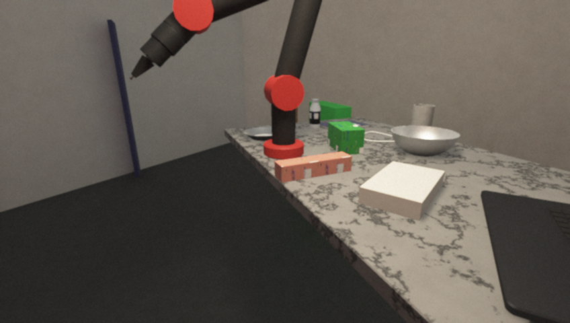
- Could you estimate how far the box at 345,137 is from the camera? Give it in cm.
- 85.2 cm.
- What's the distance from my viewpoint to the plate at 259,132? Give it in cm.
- 111.6 cm.
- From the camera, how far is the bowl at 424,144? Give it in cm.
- 79.4 cm.
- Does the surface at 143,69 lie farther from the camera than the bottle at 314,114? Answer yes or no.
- No.
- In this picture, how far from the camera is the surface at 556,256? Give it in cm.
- 39.1 cm.
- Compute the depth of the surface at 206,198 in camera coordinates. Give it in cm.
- 270.2 cm.
